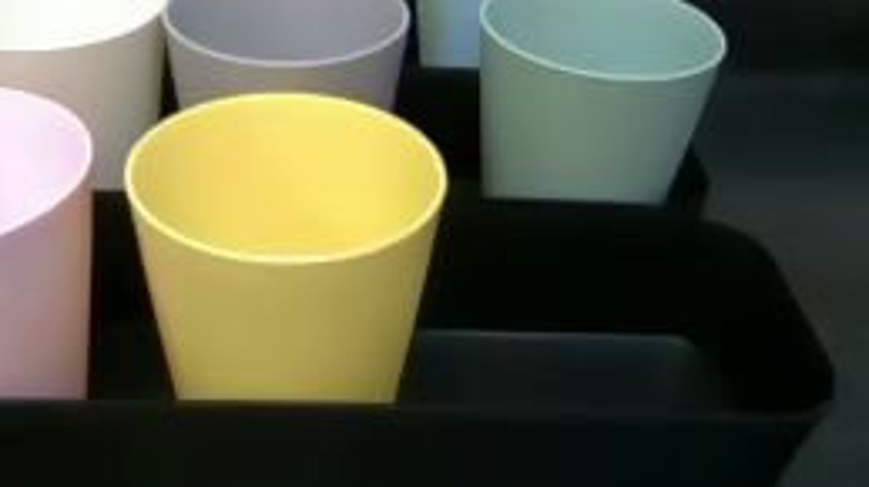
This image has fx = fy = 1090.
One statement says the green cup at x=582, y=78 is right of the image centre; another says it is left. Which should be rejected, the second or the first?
The second

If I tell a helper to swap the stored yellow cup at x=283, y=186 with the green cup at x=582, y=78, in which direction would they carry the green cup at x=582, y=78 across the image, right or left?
Left

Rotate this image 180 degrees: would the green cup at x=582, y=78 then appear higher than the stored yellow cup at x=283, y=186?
No

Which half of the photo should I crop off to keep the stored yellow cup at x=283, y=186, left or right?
Right

